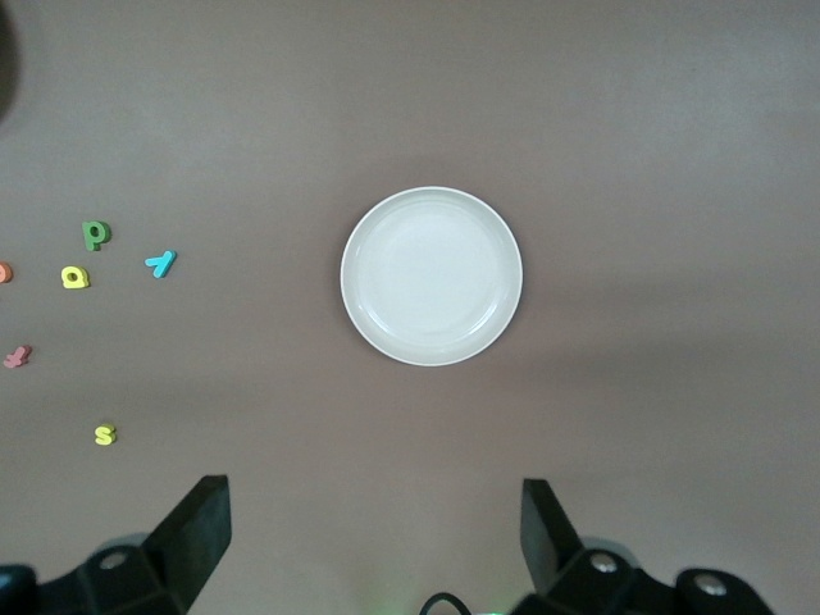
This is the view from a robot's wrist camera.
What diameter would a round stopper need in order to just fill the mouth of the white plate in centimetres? 19
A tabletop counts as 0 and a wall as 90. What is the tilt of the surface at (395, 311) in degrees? 5
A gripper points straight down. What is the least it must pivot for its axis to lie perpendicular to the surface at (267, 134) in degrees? 0
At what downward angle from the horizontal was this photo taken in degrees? 77
